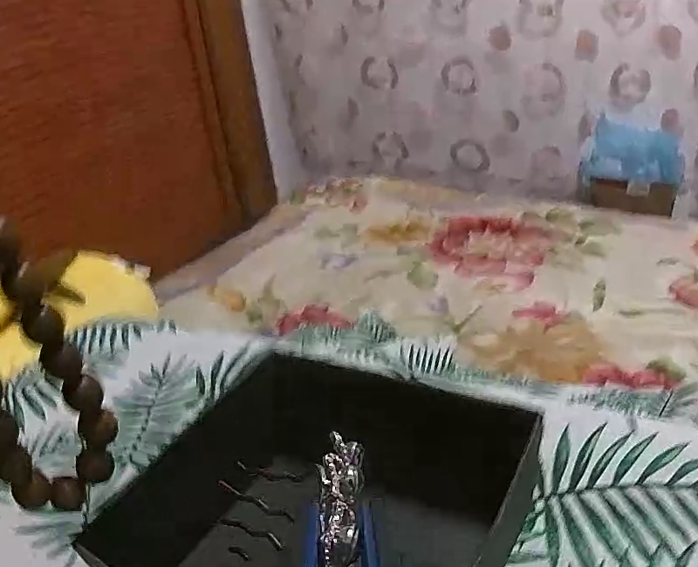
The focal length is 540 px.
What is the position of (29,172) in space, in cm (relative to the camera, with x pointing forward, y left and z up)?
(85.3, 57.8, 23.0)

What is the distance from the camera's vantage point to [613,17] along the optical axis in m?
1.56

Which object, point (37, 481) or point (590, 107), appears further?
point (590, 107)

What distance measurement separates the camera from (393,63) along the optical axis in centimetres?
199.0

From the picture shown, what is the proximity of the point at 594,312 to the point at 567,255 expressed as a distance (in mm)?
225

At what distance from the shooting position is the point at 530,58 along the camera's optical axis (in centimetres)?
177.1

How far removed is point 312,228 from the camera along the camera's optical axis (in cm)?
123.2

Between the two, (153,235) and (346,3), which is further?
(346,3)

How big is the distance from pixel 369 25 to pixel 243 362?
195.0 cm

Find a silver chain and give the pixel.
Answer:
(341, 495)

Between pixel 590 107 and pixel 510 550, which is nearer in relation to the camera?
pixel 510 550

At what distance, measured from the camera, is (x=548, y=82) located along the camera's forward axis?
1.78m

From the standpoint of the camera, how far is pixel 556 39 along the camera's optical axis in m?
1.70

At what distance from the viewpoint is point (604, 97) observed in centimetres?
171.6

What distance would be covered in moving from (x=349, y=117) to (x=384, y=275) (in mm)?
1321

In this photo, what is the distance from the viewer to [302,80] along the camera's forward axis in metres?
2.19

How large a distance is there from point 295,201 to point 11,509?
4.033 ft

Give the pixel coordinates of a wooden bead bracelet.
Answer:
(30, 390)

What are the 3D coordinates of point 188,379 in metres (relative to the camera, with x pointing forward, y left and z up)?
(0.334, 0.105, -0.060)
